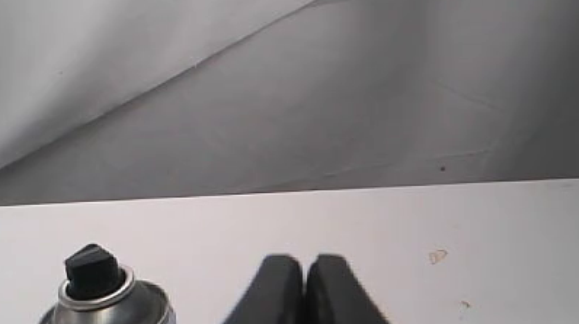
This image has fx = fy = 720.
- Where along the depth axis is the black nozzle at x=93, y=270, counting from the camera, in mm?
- 303 mm
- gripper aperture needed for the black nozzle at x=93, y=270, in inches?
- 0.8 in
